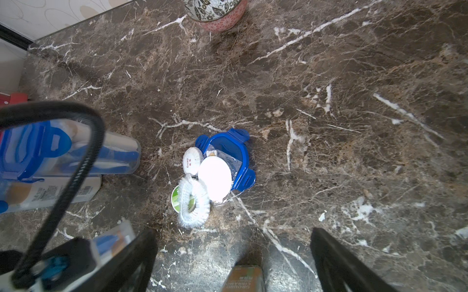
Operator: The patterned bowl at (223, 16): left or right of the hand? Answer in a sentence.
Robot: I'd say left.
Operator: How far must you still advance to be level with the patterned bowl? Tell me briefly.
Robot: 9.5 inches or so.
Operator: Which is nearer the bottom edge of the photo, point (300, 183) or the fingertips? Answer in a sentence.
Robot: The fingertips are closer to the bottom edge than point (300, 183).
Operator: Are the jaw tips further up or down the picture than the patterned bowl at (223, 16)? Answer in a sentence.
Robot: The jaw tips are further down in the picture.
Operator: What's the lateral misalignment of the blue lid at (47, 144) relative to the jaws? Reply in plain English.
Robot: Roughly 8.4 inches to the left for the blue lid at (47, 144).
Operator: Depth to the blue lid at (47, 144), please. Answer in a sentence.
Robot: That's 7.3 inches.
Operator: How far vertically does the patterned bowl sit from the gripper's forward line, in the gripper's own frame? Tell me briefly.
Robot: Estimate: 5.5 inches up.
